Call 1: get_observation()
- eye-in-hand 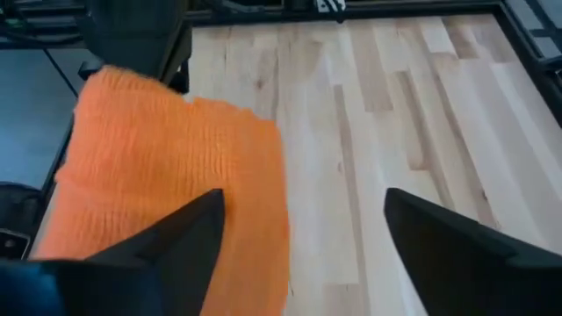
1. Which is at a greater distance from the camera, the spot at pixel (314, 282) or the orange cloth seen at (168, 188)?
the spot at pixel (314, 282)
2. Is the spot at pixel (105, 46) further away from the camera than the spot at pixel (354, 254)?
no
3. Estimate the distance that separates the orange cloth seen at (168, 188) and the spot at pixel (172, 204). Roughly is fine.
6 millimetres
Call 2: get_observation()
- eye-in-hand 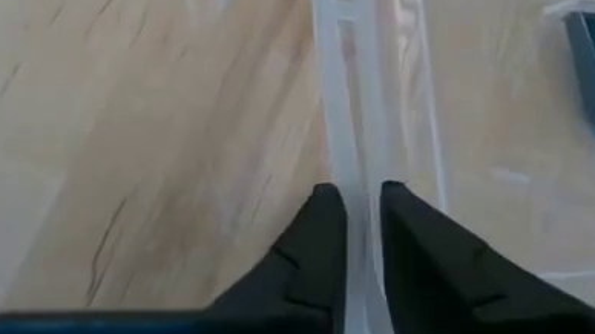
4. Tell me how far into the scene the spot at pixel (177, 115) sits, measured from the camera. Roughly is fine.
96 millimetres
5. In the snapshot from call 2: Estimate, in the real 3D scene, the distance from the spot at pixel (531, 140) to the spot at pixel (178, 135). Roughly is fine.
84 millimetres
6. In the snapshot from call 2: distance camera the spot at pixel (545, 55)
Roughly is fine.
124 millimetres
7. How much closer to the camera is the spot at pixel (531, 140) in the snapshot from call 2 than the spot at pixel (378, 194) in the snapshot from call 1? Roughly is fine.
249 millimetres
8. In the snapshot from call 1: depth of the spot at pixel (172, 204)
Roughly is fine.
109 millimetres
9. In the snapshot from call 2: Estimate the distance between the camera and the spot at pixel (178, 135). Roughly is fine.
96 millimetres
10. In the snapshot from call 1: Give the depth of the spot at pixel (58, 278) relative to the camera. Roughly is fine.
35 millimetres
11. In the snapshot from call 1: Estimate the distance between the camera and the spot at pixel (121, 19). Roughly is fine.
126 millimetres
